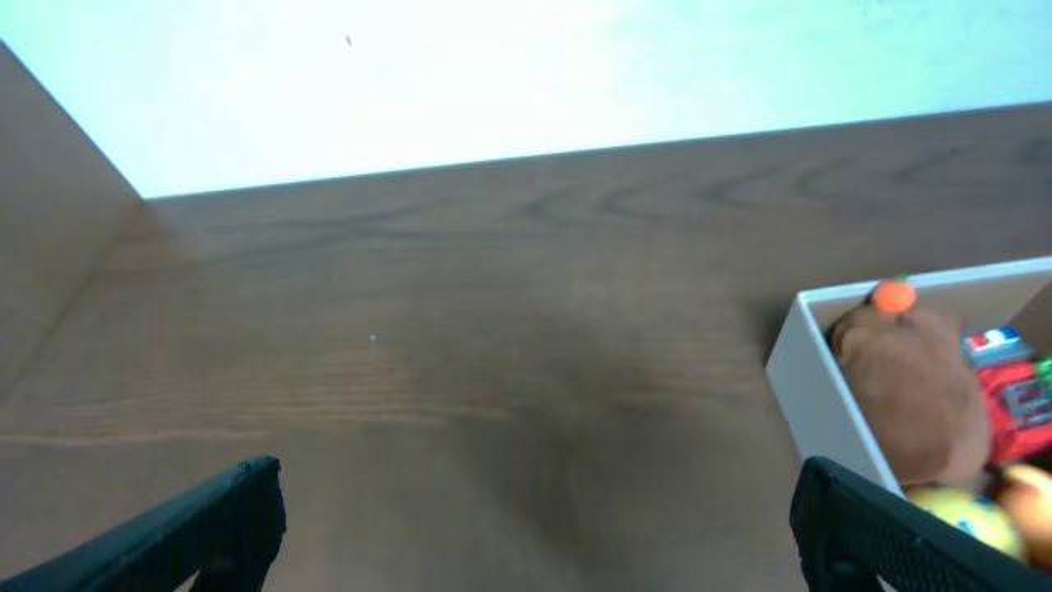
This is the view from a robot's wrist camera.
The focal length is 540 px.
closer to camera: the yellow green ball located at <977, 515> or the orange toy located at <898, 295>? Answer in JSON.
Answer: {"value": "yellow green ball"}
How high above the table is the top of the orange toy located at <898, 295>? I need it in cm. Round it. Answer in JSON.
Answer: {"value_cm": 11}
